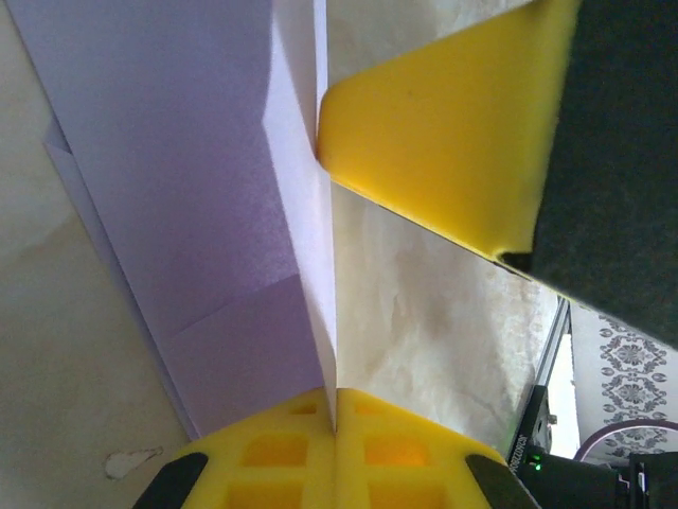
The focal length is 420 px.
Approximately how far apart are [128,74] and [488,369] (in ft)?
0.867

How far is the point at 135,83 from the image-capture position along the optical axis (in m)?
0.083

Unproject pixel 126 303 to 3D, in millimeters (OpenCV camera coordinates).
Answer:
(-41, 9, 83)

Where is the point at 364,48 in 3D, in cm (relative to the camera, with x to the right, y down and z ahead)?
(1.2, -7.9, 15.7)

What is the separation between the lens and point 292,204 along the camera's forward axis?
0.357 ft

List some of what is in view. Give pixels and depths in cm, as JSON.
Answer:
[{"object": "beige worktop", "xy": [65, 350], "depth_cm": 7.4}]

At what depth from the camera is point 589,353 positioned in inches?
22.17

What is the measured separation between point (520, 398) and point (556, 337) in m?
0.178

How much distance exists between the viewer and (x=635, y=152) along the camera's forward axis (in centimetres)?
5.2

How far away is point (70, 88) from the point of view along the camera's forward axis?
7.5 cm

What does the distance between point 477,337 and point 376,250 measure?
129 mm

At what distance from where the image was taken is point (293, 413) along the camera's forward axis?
0.078m

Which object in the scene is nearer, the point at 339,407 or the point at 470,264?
the point at 339,407

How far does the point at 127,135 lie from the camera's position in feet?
0.272

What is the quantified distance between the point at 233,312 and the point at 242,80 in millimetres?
56

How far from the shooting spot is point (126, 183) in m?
0.083

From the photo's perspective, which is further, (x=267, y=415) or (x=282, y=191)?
(x=282, y=191)
